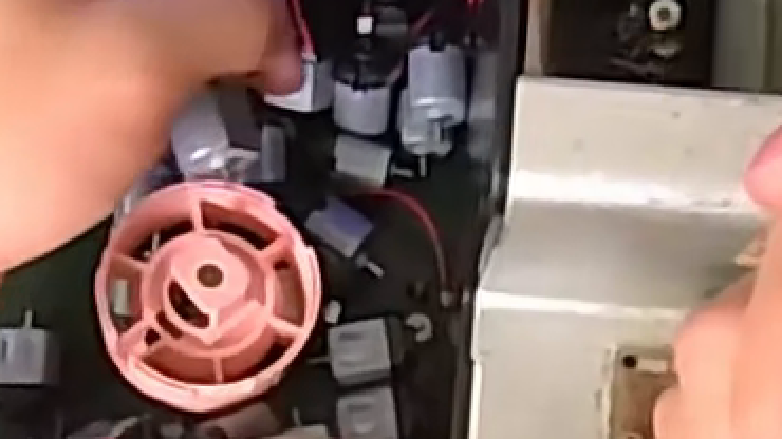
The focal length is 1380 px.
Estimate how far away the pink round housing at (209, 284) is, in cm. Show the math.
Opposite edges: (209, 179), (209, 416)
Real size ≈ 6.0 cm
Size in the image = 416 − 179 = 237 px
Depth = focal length × real size / size in the image = 1380 × 6.0 / 237 = 34.9 cm
